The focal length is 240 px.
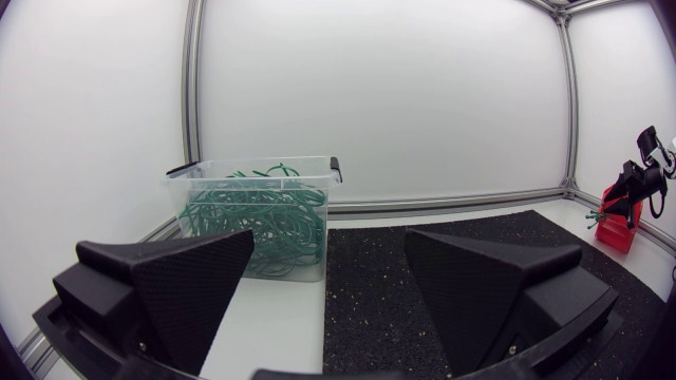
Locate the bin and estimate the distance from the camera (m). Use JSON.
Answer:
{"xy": [254, 167], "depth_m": 0.462}

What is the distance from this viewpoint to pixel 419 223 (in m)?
0.55

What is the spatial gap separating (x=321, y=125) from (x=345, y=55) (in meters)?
0.20

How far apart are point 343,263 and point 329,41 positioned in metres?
0.52

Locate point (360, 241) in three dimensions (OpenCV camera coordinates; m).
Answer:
(0.064, 0.136, 0.456)

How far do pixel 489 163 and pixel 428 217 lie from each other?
28.2 cm

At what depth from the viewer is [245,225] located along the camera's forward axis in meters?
0.32

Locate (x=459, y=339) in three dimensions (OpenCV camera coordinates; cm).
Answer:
(4.2, 5.3, 5.4)

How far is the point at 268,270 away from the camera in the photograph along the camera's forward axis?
34.8cm

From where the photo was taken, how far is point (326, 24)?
0.55 metres

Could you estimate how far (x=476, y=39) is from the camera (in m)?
0.54

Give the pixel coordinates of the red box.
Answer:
[619,228]

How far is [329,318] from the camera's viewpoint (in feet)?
0.84

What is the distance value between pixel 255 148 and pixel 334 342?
1.691ft

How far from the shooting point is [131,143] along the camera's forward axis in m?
0.36

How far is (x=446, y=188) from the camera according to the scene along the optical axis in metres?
0.64

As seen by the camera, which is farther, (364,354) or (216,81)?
(216,81)

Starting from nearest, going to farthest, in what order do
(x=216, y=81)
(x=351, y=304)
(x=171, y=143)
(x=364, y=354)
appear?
(x=364, y=354) → (x=351, y=304) → (x=171, y=143) → (x=216, y=81)

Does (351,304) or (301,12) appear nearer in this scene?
(351,304)
